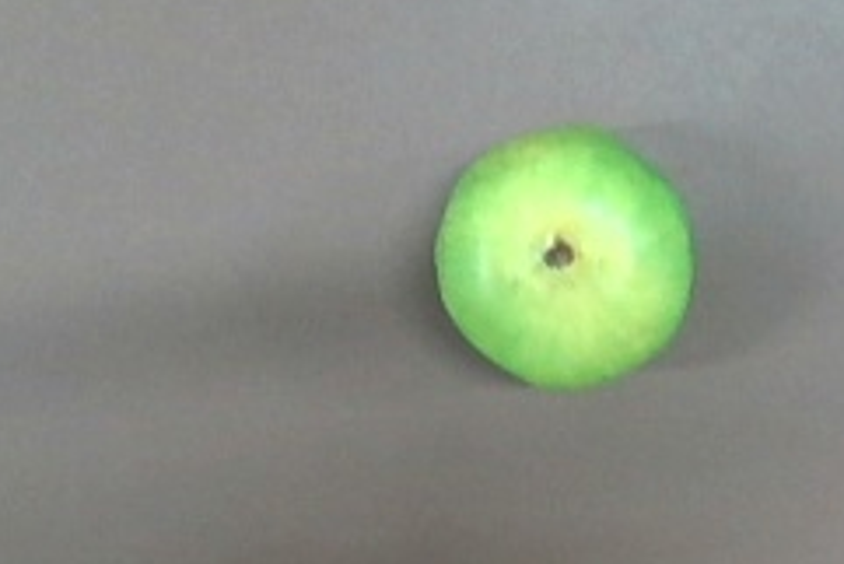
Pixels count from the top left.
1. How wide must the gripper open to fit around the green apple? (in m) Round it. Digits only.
0.08
